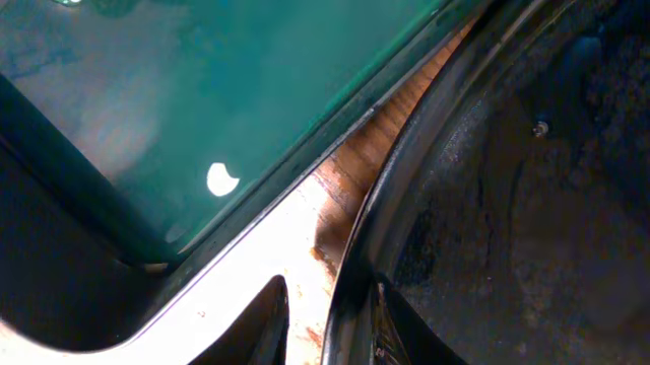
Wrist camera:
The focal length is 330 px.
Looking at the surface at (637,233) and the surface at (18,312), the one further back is the surface at (637,233).
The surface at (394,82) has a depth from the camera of 9 cm.
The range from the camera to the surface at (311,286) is 11 cm.
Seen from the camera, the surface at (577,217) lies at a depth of 10 cm.
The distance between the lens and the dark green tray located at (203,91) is 10 cm.
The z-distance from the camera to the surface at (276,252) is 11 cm.
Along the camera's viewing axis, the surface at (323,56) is 10 cm out.
